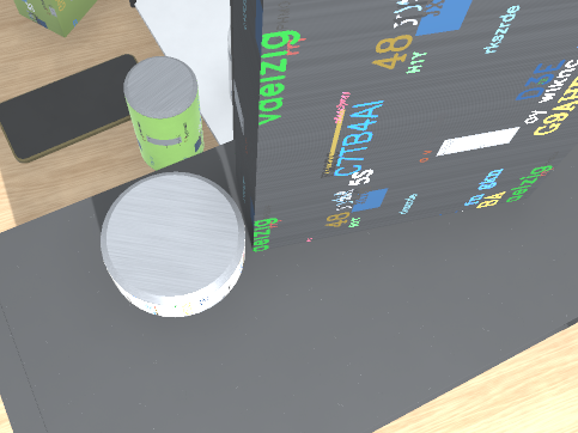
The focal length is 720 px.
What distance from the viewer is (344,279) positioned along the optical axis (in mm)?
458

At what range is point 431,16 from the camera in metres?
0.263

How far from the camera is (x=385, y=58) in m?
0.282

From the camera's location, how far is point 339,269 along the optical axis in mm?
460

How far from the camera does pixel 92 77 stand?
778mm

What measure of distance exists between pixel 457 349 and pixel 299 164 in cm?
17.3

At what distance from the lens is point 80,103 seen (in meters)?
0.765

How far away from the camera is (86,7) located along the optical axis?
81.3 centimetres

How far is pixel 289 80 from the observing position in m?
0.282

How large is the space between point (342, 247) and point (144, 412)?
0.158m

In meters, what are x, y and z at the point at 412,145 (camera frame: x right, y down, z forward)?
(0.063, -0.036, 0.364)

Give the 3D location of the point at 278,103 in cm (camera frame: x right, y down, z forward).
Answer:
(-0.4, -4.7, 29.6)

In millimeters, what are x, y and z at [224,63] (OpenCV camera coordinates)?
(-71, -169, 797)

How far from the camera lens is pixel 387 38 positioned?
270 mm
